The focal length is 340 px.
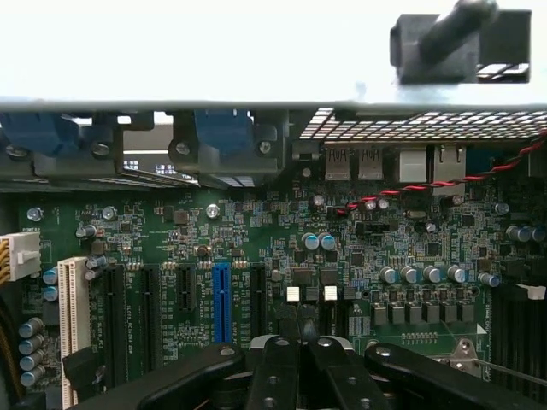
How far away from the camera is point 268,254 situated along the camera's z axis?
19.8 centimetres

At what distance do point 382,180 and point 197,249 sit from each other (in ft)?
0.372

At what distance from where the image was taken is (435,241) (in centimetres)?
20.2

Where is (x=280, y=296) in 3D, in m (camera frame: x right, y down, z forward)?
(0.005, 0.052, 0.199)

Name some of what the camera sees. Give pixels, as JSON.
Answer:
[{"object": "red-and-black wire", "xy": [427, 187]}]

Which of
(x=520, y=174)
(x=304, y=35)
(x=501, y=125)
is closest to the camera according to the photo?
(x=304, y=35)

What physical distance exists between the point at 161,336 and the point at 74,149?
0.486 ft

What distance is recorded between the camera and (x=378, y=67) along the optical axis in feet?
0.151

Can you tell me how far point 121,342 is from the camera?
0.636 feet

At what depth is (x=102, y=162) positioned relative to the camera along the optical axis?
85 mm

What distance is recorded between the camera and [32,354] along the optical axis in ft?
0.623

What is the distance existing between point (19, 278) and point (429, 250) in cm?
22.9

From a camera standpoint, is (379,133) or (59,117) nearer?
(59,117)

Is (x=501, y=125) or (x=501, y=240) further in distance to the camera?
(x=501, y=240)

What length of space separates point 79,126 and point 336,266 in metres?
0.156

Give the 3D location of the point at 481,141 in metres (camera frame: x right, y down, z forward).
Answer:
(0.103, -0.034, 0.165)

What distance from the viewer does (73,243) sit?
0.194 meters

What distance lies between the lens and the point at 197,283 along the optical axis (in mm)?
197
